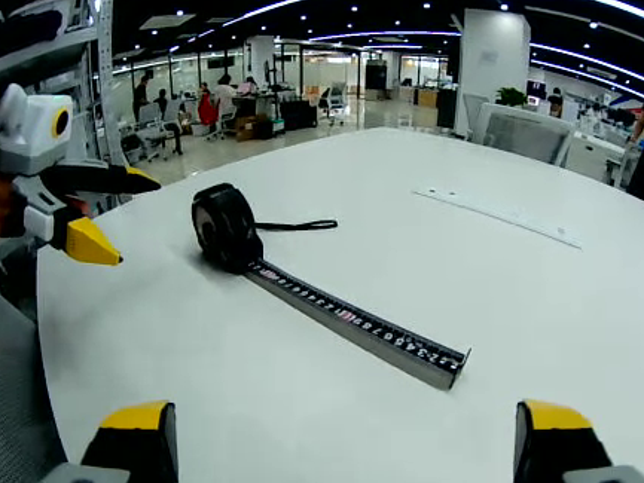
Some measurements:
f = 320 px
The surface at x=470, y=207 is more remote from the camera than the surface at x=362, y=467 by three hundred seventeen millimetres.
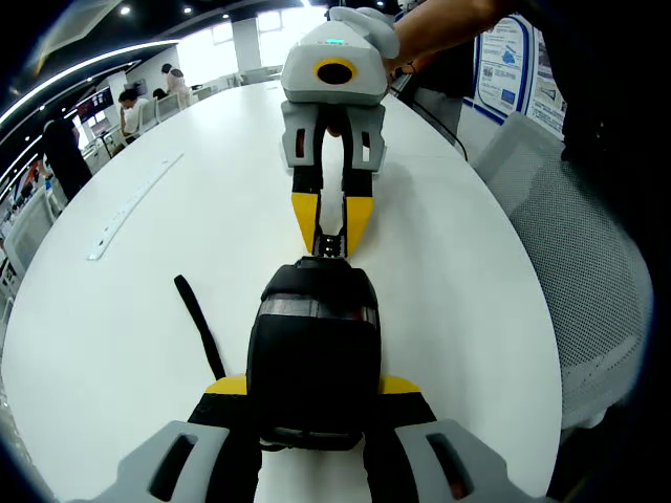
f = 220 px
The surface at x=259, y=190 is more remote from the camera than the surface at x=406, y=267 by sixty-nine millimetres.
